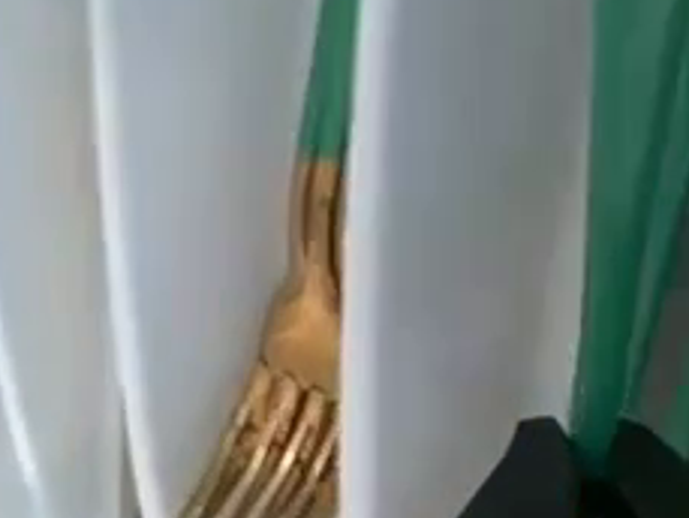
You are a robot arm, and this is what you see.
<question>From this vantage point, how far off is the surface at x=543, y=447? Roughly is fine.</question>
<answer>Roughly 9 cm from the viewpoint.</answer>
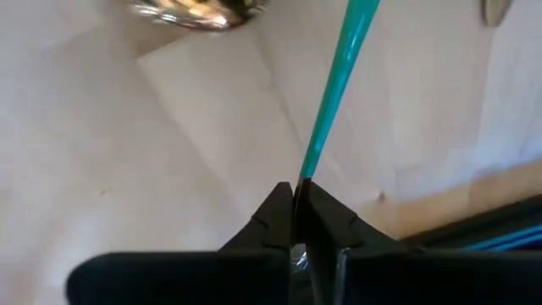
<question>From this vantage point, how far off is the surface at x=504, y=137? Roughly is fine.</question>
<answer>Roughly 16 cm from the viewpoint.</answer>
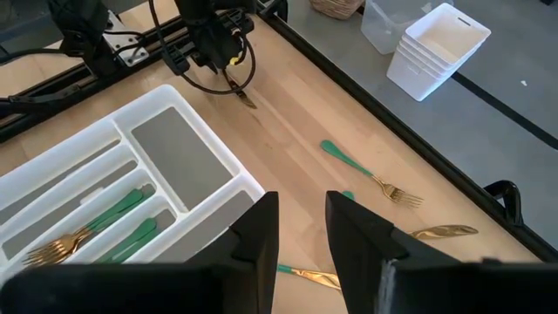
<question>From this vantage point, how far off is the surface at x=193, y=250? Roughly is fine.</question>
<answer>Roughly 45 cm from the viewpoint.</answer>
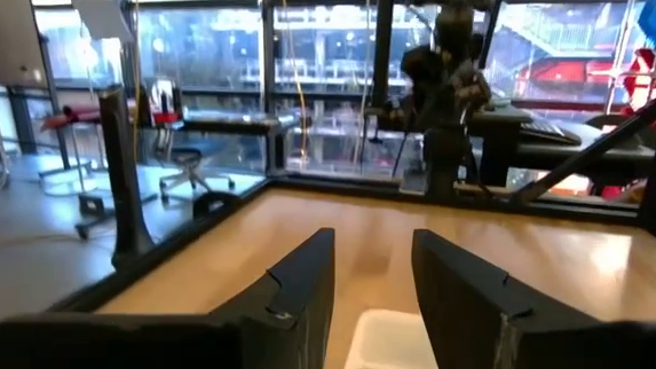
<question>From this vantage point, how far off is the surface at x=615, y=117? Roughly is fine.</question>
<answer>Roughly 159 cm from the viewpoint.</answer>
